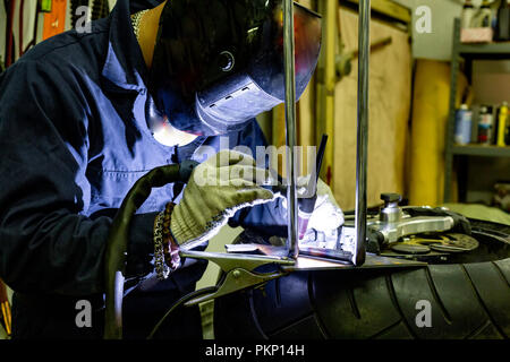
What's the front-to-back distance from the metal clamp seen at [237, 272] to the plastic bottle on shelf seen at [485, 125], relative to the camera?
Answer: approximately 1.96 m
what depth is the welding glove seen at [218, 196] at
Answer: approximately 1.21 m
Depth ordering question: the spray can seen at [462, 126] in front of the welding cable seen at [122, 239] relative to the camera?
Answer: no
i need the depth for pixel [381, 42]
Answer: approximately 3.20 m
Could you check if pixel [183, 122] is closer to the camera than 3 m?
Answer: yes
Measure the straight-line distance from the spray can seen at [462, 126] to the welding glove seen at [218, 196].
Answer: approximately 2.15 m
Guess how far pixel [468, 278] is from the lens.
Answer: approximately 1.12 m
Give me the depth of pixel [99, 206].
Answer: approximately 1.48 m
